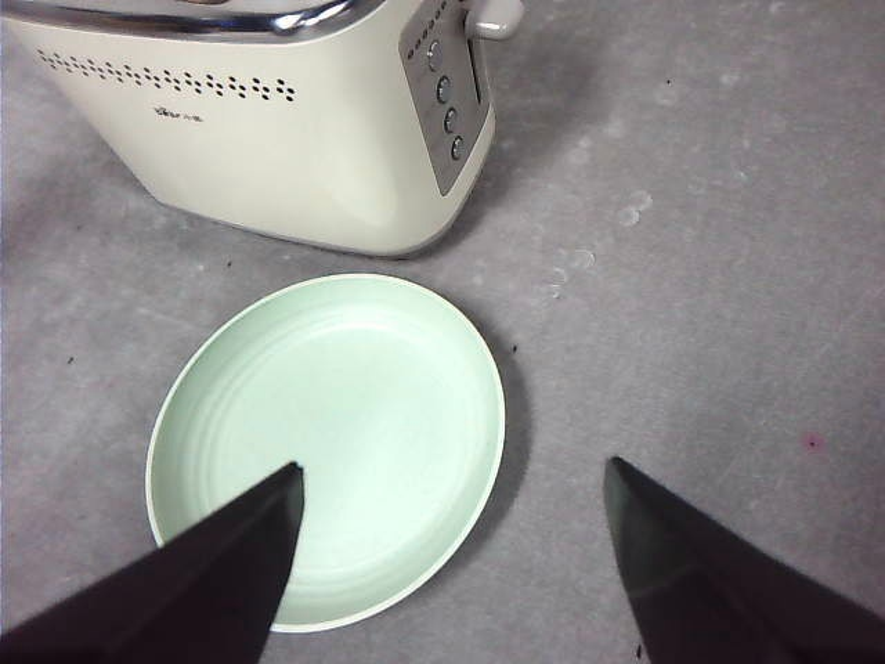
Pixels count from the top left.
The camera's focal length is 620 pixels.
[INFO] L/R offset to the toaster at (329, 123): 0.061m left
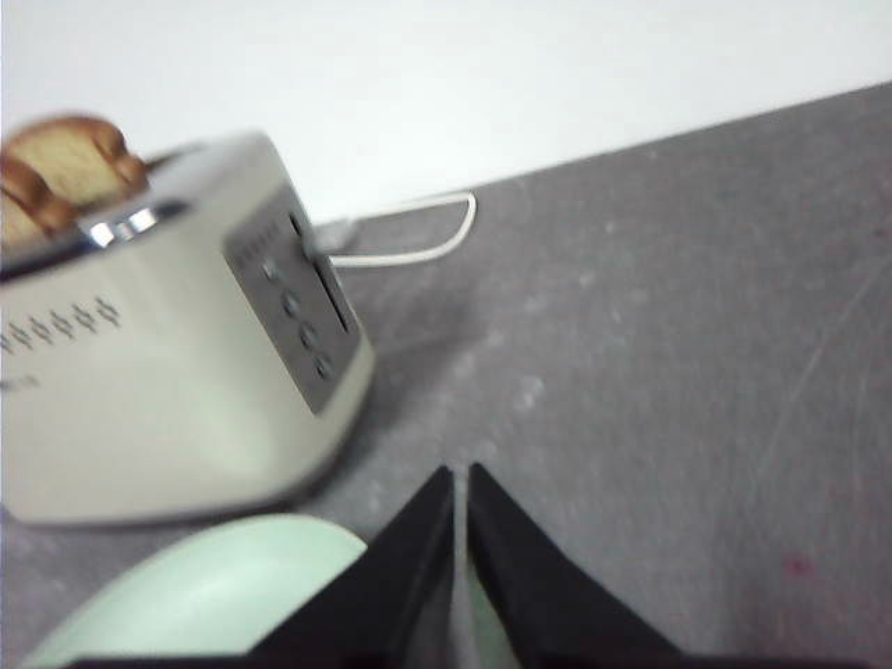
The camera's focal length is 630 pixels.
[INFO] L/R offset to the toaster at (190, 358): 0.129m left
